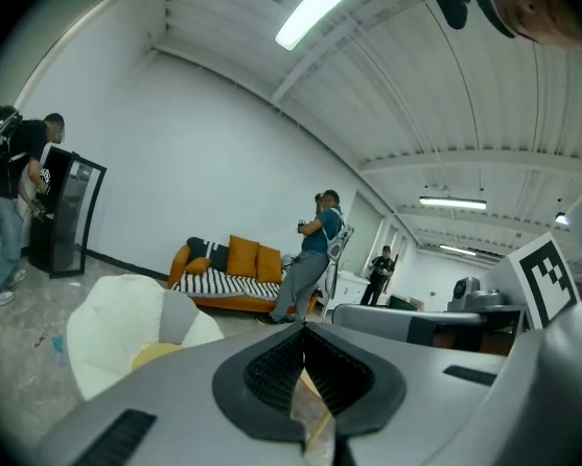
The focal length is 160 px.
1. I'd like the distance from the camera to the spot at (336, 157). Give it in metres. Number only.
2.65
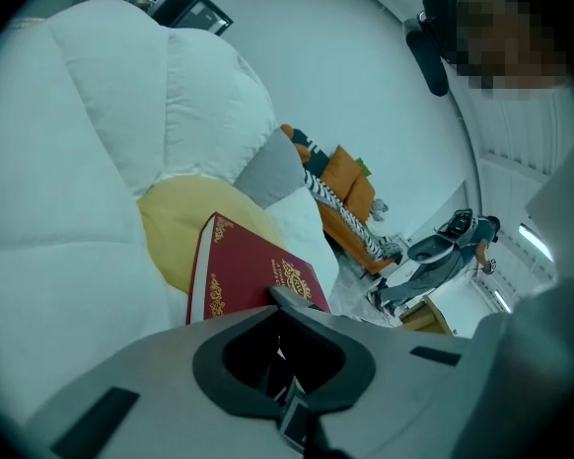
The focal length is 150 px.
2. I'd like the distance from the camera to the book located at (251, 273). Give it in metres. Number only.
0.19
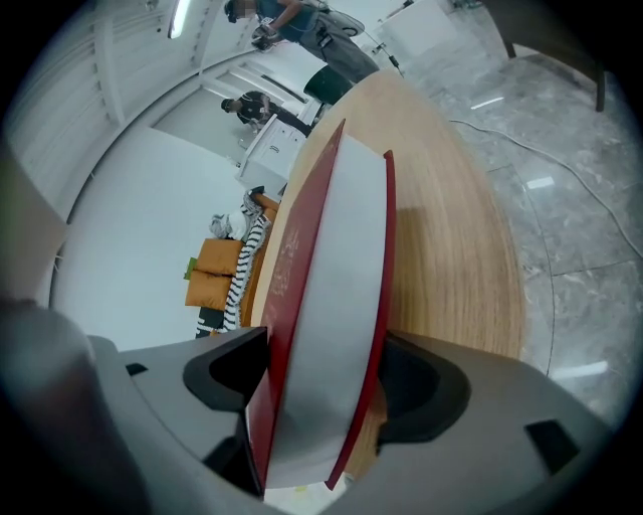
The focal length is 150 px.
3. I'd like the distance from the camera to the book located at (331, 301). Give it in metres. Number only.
0.06
